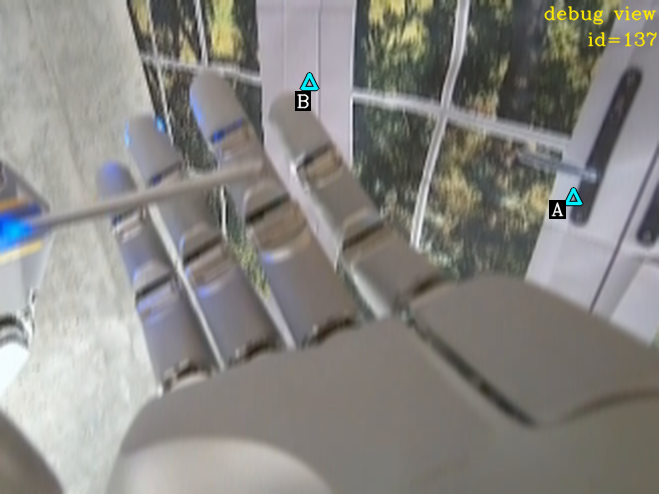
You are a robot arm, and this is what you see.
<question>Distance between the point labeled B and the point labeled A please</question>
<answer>31.3 centimeters</answer>
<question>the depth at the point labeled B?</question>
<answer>60.4 centimeters</answer>
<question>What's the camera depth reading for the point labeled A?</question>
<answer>47.0 centimeters</answer>
